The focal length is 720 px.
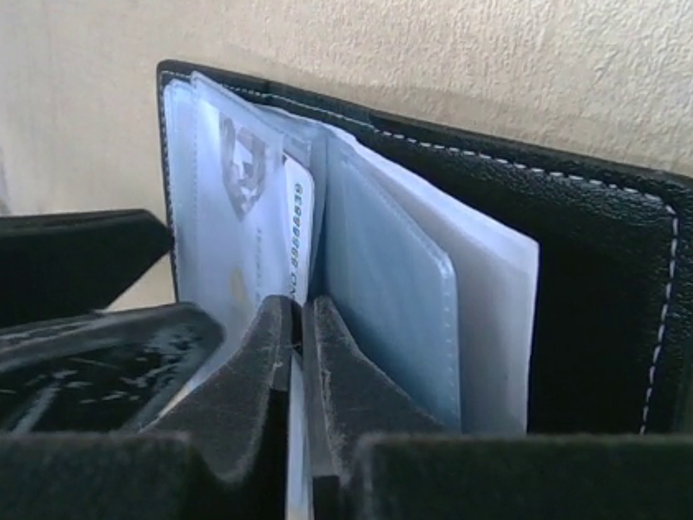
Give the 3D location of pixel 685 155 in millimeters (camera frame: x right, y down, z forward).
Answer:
(42, -13, 90)

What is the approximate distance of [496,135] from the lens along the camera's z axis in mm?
113

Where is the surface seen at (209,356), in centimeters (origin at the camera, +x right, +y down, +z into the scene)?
(-3.2, 2.2, 16.3)

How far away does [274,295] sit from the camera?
0.459ft

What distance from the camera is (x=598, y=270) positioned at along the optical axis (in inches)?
4.00

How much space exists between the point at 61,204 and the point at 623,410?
0.293m

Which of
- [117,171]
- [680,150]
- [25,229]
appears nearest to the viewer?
[680,150]

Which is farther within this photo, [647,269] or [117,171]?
[117,171]

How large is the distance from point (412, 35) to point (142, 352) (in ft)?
0.279

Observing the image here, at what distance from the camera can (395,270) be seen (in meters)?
0.123

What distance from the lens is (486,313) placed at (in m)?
0.111

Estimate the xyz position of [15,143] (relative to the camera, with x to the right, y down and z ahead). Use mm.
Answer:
(-182, -64, 379)

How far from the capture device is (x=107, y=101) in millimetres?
247

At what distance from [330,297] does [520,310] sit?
0.158 feet

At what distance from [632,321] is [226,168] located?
0.311 ft

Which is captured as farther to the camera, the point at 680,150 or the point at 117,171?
the point at 117,171

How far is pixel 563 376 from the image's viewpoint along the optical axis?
0.366 feet

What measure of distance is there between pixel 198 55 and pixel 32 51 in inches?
6.47

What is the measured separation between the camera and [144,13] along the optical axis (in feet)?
0.671

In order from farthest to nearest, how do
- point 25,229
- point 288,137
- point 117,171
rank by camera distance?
point 117,171 → point 25,229 → point 288,137

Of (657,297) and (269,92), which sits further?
(269,92)

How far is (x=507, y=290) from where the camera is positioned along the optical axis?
106 mm

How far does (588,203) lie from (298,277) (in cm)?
6.3
